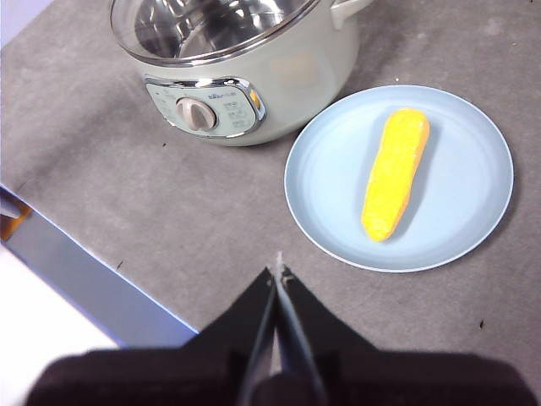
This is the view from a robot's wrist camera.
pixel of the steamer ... <287, 75>
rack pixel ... not visible
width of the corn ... 3.7 centimetres
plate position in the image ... <473, 169>
